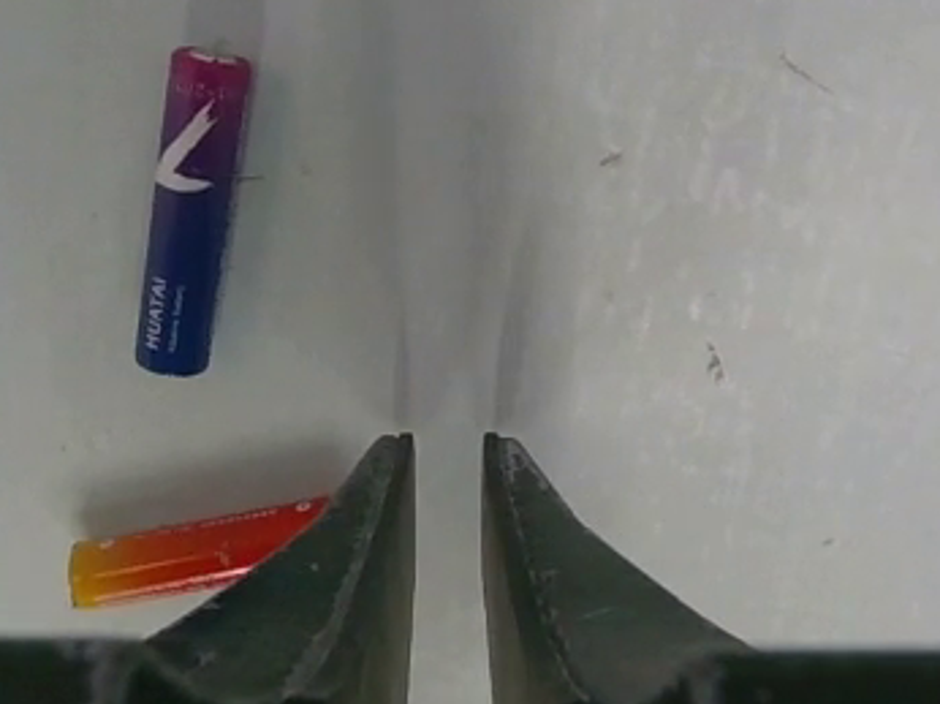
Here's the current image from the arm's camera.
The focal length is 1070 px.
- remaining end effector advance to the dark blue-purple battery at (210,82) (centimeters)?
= 2.6
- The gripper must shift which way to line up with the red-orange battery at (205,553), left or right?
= left
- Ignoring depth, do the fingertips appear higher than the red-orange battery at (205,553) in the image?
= yes
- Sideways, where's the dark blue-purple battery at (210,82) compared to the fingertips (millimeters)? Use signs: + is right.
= -29
